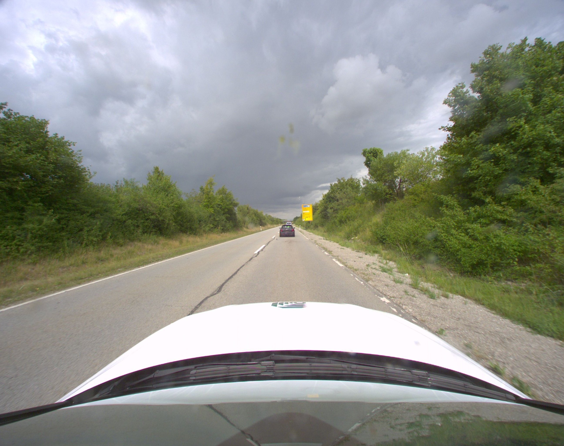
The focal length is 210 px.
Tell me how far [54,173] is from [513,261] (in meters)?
17.0

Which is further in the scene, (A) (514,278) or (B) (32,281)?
(B) (32,281)

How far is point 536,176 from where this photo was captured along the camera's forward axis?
6.29 meters

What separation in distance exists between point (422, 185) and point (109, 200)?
66.7 feet

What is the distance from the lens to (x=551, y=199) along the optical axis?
19.1 feet

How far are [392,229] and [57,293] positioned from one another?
13.0m

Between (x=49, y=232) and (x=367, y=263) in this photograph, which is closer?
(x=367, y=263)

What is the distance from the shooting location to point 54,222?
8.48 meters

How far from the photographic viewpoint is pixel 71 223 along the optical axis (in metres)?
10.1

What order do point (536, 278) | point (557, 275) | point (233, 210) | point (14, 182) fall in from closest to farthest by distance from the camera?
point (557, 275) → point (536, 278) → point (14, 182) → point (233, 210)

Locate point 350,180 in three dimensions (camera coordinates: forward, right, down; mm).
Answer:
(33728, 10280, -6518)

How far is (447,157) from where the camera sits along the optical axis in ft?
26.8

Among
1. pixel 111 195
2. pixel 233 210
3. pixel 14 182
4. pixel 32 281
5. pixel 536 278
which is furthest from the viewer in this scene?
pixel 233 210

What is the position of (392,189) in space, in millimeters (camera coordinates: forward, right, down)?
(20023, 10112, -2992)

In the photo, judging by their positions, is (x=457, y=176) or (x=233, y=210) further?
(x=233, y=210)

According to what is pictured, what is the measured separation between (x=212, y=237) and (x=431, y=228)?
22033 millimetres

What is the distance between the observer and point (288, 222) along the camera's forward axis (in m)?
73.4

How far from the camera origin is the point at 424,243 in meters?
8.37

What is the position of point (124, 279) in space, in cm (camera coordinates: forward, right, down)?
(612, -469, 166)

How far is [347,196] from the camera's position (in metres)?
27.5

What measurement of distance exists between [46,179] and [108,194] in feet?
16.2

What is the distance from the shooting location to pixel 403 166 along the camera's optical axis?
49.1 feet

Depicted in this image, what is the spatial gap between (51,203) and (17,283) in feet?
16.6
